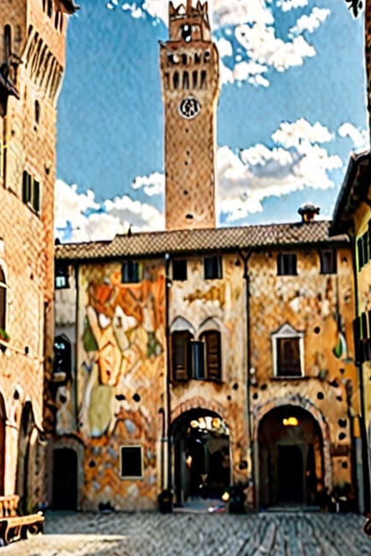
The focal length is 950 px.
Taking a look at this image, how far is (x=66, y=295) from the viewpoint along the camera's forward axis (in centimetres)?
3402

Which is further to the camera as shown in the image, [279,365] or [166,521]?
[279,365]

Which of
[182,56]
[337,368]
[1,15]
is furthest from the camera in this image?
[182,56]

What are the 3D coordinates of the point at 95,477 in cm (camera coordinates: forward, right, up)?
(3264, -309, -684)

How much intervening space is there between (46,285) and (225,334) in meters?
6.55

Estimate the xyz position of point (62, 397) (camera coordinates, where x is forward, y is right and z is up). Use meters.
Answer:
(33.36, -4.33, -4.21)

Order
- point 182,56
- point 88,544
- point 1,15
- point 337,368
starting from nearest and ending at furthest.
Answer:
point 88,544
point 1,15
point 337,368
point 182,56

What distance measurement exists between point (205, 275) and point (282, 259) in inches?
107

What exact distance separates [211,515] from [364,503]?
4.77 meters

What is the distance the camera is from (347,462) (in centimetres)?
3185

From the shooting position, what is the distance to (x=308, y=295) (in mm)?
32806

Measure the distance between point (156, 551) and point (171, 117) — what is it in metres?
47.6

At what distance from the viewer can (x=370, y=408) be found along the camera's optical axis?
28.4 m

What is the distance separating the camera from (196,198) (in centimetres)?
6174

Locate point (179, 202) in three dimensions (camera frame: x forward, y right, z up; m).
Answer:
(61.93, -0.43, 4.97)

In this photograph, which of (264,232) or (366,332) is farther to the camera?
(264,232)

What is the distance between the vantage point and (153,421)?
108 feet

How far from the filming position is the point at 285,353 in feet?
108

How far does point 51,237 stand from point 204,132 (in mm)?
32580

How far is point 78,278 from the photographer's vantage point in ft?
112

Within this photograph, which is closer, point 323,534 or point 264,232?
point 323,534

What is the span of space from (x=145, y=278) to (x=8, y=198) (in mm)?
10984

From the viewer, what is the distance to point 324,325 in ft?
107
